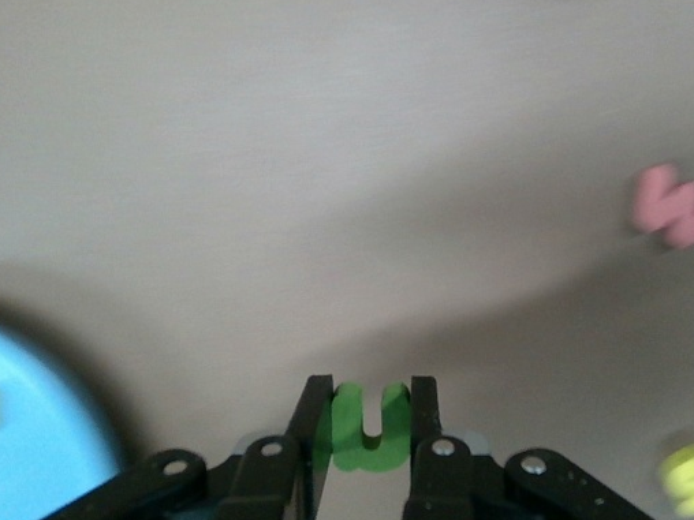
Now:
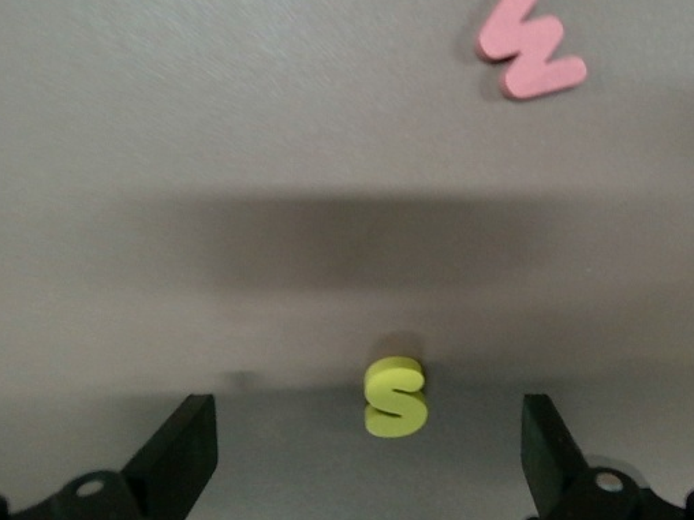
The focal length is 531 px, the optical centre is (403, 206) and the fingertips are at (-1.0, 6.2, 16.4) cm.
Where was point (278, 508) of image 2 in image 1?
out of view
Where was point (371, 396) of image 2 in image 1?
[684, 480]
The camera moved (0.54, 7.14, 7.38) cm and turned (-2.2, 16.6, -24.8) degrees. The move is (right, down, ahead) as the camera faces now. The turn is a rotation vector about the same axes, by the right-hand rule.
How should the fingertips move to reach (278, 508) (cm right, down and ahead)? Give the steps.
In image 1: out of view, so can't triangulate
Estimated depth ≈ 17.8 cm
Right of the camera = (x − centre x) × depth / focal length = (278 − 403) × 17.8 / 531 = -4.2 cm
Down from the camera = (y − centre y) × depth / focal length = (508 − 206) × 17.8 / 531 = 10.1 cm
From the fingertips = (right, down, depth) − fingertips = (-4.2, 10.1, 17.8) − (-1.0, 6.2, 16.4) = (-3.2, 3.9, 1.4) cm
Between the fingers? no
